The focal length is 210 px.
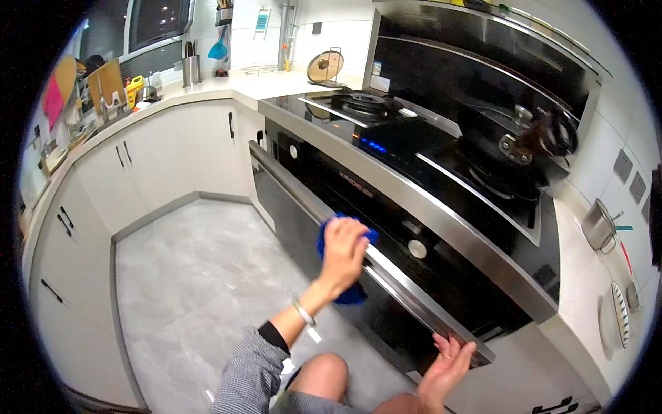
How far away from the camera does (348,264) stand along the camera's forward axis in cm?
38.1

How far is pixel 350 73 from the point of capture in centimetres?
95.5

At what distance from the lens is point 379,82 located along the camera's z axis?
0.763 meters

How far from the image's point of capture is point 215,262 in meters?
0.994

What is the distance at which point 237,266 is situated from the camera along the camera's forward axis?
1.009 metres

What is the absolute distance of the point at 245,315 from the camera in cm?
86.1

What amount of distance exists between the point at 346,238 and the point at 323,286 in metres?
0.100

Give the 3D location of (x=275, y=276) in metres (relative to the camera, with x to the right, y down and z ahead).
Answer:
(-0.344, 0.297, 1.020)

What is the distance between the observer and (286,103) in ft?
4.644

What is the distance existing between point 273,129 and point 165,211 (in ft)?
3.504

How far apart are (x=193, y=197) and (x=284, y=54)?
4.033ft

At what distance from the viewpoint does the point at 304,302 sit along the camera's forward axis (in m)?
0.367

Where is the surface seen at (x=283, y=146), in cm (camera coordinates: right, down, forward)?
(-21.8, -26.1, 72.4)

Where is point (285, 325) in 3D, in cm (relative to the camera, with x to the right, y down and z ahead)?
(-10.1, 19.2, 33.6)

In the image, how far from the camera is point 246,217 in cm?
124.6
